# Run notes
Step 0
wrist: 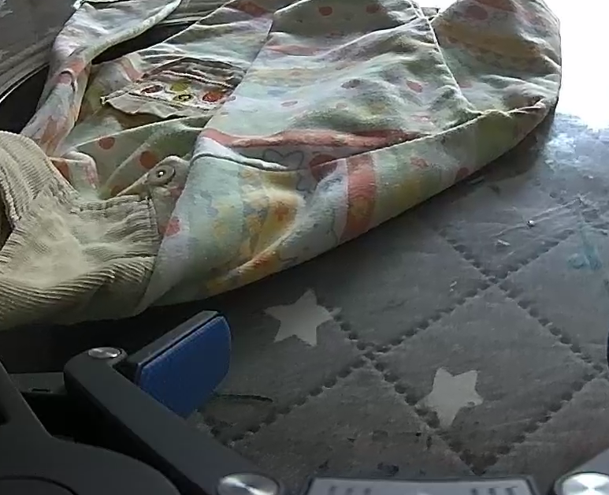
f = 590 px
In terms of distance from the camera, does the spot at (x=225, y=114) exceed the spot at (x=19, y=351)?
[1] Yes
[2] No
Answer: 1
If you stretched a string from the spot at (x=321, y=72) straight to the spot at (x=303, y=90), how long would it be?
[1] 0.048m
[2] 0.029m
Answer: 2
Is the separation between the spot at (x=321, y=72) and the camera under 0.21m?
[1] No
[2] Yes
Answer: 1
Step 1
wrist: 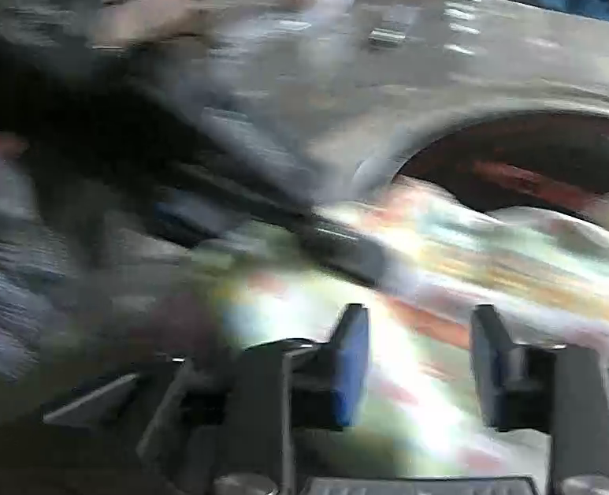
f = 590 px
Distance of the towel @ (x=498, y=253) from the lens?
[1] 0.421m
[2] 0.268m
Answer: 2
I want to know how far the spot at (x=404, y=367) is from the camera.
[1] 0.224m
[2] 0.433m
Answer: 1
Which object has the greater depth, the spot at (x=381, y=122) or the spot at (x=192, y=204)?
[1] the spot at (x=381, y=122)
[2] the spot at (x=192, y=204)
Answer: 1
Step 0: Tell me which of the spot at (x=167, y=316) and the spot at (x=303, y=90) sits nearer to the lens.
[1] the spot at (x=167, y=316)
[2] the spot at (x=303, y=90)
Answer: 1
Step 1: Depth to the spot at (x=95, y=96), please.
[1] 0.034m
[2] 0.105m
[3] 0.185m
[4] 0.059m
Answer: 3
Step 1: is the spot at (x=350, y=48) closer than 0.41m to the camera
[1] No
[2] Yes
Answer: 1
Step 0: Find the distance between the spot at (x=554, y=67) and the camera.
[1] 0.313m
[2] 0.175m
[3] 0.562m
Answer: 1
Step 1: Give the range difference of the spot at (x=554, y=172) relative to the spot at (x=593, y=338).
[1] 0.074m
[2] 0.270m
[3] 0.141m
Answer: 3
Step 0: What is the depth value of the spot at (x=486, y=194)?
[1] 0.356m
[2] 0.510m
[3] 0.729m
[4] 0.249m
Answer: 4
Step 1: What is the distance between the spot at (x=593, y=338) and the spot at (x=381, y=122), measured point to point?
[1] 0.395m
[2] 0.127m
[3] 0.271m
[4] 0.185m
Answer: 3
